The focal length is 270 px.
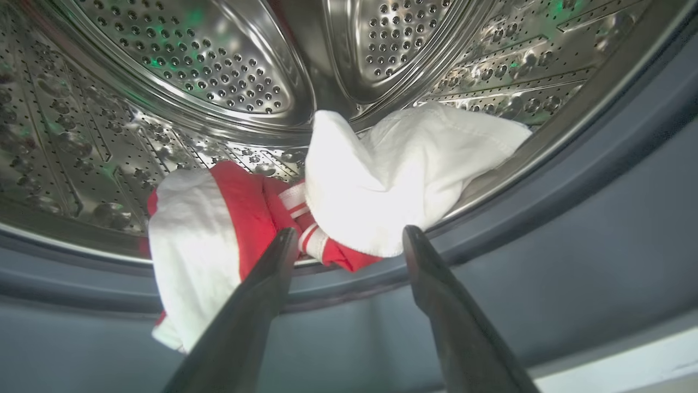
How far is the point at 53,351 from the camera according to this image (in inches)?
4.74

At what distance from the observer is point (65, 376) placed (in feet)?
0.39

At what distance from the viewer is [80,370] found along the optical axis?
0.12 meters

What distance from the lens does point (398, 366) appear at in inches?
5.62

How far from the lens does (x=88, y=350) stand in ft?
0.42

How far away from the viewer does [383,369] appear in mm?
144

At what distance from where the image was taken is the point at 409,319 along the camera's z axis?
0.489 feet

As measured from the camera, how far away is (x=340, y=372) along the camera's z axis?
0.493ft

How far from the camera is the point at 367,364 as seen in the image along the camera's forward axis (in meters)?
0.15
